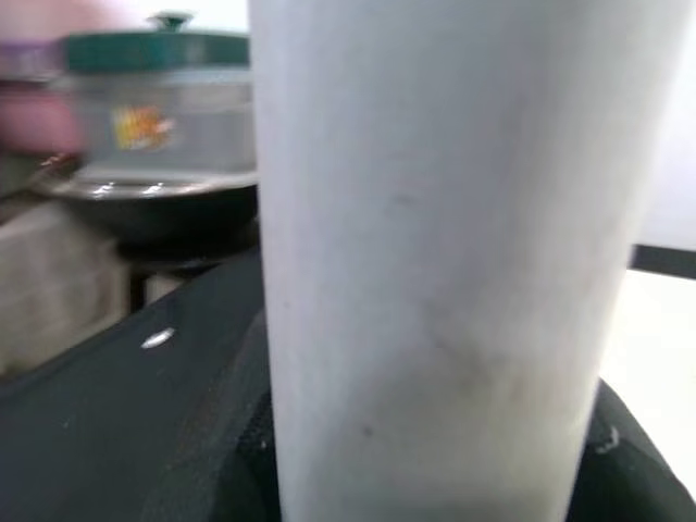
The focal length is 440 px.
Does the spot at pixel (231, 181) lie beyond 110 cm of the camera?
Nope.
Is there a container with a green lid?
Yes, a container with a green lid is in the background.
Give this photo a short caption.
Pale cylinder up close, blurry containers behind
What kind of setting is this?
It looks like a cluttered indoor space with household containers in the background.
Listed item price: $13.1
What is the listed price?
$13.1
